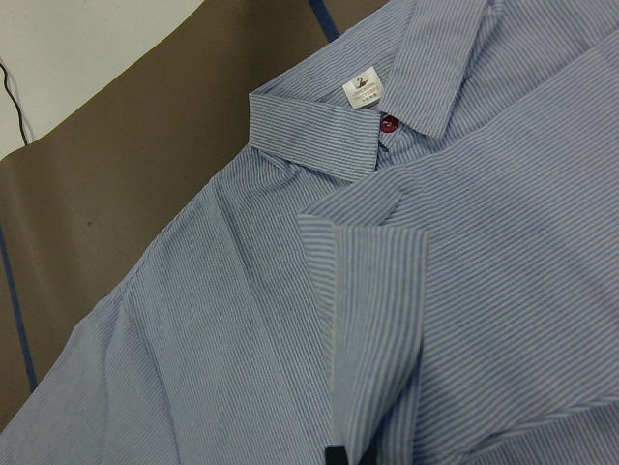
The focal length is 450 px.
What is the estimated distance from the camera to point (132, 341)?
0.380m

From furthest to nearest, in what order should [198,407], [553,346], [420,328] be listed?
[198,407]
[553,346]
[420,328]

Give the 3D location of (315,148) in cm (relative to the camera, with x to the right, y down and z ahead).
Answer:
(0.4, -6.1, 33.1)

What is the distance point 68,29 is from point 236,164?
453 millimetres

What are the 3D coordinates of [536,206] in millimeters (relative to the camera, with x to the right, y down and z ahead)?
(135, -14, 267)

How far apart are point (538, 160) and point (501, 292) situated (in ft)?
0.270

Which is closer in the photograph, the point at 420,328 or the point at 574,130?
the point at 420,328

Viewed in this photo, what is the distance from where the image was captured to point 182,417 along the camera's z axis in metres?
0.353

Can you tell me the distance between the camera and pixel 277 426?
0.318 metres

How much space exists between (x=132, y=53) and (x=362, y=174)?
418mm

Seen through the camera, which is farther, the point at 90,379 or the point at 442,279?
the point at 90,379

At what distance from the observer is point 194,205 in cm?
37.3

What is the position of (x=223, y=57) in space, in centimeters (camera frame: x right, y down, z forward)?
(-7.4, -14.7, 37.9)

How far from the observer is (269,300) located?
334 millimetres

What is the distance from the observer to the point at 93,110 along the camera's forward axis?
436 millimetres

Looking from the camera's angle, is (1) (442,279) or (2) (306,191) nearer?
(1) (442,279)

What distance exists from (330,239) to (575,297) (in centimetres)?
14.7

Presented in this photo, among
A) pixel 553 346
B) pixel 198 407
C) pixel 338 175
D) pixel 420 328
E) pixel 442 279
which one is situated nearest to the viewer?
pixel 420 328

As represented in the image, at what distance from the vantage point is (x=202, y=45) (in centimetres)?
38.9

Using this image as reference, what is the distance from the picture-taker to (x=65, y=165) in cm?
44.3

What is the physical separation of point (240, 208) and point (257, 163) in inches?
1.51

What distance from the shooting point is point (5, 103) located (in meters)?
0.669

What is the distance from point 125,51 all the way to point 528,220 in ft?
1.748
